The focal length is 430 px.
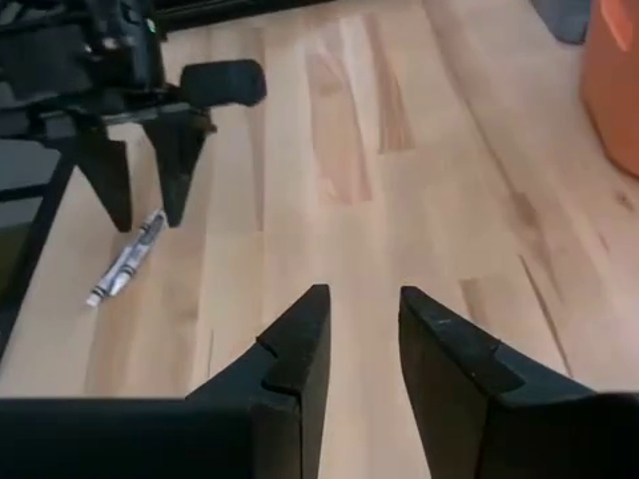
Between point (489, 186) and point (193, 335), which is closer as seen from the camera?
point (193, 335)

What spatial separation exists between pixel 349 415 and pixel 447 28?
0.40m

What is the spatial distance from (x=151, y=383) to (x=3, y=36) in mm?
213

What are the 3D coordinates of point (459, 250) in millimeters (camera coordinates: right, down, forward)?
(96, 8, 293)

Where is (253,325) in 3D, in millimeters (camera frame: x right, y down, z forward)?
(-43, 56, 285)

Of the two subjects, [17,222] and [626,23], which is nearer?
[626,23]

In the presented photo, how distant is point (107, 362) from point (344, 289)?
163 millimetres

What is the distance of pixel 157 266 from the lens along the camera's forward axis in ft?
1.07

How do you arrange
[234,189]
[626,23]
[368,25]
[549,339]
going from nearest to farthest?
[549,339]
[626,23]
[234,189]
[368,25]

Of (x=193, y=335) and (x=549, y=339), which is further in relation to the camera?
(x=193, y=335)

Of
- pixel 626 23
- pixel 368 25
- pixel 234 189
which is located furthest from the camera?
pixel 368 25

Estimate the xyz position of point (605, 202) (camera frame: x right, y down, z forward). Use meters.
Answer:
(0.200, -0.026, 0.295)

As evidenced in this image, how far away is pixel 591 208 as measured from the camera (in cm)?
29.5

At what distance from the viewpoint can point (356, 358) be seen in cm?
26.1

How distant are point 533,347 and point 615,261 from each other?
0.278 feet

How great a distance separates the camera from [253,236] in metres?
0.33

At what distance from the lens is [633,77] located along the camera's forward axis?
0.26 metres

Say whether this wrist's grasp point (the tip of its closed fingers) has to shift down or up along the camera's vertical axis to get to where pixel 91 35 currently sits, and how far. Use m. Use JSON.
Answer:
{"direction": "up", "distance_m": 0.129}

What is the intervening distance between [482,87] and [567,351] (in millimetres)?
251

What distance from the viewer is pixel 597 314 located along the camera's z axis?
9.89 inches

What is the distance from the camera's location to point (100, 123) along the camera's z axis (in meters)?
0.30

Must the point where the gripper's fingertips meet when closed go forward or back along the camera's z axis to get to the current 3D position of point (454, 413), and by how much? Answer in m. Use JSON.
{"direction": "back", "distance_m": 0.037}

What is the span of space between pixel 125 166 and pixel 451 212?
248 millimetres

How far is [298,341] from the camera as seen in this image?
0.245 ft

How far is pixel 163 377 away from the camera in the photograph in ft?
0.90

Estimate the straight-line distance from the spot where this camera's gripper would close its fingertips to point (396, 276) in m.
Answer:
0.18

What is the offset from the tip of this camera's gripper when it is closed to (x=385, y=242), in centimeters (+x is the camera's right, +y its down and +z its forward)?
(3.3, -1.6, 19.7)
